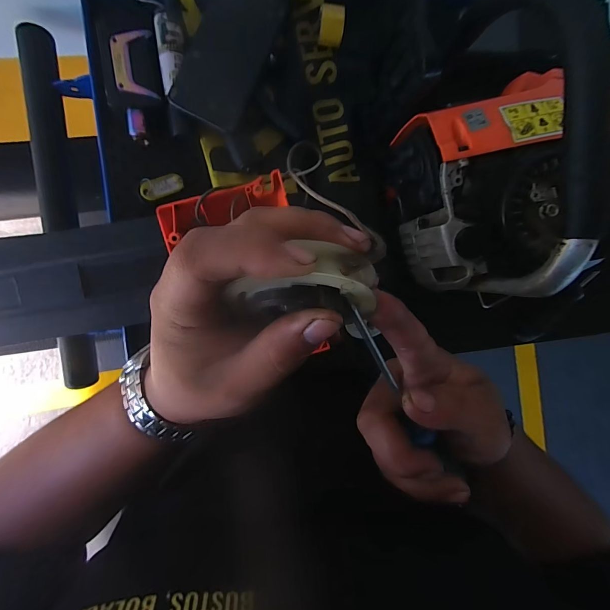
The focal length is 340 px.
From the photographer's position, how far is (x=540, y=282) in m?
0.24

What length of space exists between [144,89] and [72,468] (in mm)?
379

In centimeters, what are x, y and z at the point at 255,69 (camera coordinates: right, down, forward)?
(-5.4, -26.3, 36.6)

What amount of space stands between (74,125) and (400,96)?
1.318 ft

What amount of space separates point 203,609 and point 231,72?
444mm

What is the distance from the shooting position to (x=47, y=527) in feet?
0.93

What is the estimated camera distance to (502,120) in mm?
294

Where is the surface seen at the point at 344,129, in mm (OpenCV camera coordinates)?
(49, -218, 408)

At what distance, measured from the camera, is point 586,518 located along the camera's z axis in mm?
296

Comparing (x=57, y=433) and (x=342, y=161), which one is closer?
(x=57, y=433)

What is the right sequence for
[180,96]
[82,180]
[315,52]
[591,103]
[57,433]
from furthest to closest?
[82,180], [315,52], [180,96], [57,433], [591,103]

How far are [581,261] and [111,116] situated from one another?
44.7cm

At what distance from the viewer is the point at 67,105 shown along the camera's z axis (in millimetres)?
417

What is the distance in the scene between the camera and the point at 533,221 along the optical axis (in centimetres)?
30.3

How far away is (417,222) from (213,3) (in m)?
0.32

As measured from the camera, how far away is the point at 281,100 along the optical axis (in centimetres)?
39.6

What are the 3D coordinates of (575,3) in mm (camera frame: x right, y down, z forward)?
(162, -181, 195)

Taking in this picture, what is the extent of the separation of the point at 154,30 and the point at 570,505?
2.035ft

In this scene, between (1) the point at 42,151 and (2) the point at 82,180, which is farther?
(2) the point at 82,180

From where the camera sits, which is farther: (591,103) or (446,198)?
(446,198)

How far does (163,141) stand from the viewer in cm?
37.4

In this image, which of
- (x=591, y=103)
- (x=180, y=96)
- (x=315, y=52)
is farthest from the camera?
(x=315, y=52)

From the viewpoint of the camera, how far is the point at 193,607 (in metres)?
0.16
